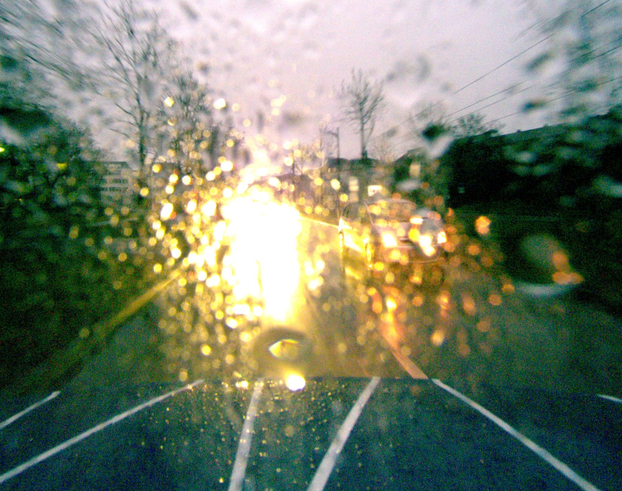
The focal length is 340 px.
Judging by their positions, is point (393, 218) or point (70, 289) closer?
point (70, 289)

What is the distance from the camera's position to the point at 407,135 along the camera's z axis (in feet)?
106

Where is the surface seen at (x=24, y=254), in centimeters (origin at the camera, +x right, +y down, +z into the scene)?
(-935, 36, 996)

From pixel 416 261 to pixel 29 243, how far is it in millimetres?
14586

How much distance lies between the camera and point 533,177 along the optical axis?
125ft

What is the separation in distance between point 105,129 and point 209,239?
22.9ft

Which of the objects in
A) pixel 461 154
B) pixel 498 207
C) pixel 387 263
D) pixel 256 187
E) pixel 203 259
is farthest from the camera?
pixel 461 154

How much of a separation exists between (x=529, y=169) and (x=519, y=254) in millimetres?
34220

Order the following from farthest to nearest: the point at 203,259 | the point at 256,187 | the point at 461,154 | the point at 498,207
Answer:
the point at 461,154 → the point at 498,207 → the point at 256,187 → the point at 203,259

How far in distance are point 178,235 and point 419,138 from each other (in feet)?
75.7

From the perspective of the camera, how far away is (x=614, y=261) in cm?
928

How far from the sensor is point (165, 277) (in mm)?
7325

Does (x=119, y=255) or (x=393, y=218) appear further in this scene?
(x=119, y=255)

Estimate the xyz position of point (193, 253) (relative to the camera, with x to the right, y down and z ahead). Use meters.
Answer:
(-4.27, 0.29, 11.86)

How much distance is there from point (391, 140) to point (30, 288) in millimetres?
39243

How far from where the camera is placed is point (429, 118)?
3015 cm

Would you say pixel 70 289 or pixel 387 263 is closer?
pixel 70 289

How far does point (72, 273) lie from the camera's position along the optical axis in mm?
7218

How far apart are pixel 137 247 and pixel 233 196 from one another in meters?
5.78

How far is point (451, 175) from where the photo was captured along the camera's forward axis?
49.1 m

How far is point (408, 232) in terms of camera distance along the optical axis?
27.8ft

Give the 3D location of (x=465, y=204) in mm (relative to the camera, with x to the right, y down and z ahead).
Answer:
(19368, -5605, 47166)

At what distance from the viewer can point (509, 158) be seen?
145ft
